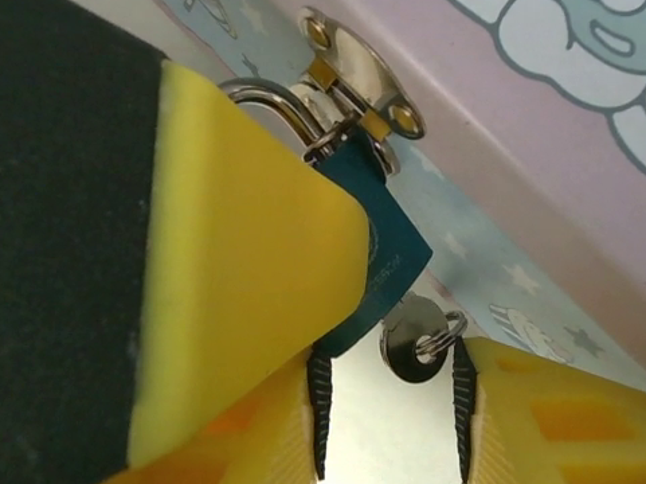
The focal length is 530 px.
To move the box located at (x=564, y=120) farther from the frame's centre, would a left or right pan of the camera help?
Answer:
Left
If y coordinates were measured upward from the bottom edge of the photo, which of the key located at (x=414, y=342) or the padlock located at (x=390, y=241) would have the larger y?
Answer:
The padlock
